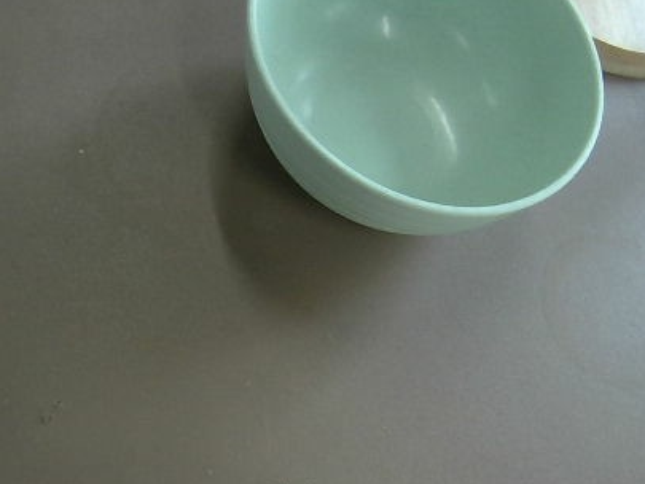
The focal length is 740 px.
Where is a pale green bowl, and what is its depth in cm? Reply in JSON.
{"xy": [427, 99], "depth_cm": 30.6}
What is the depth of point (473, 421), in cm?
28.2
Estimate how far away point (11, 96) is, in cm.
28.1
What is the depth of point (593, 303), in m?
0.31
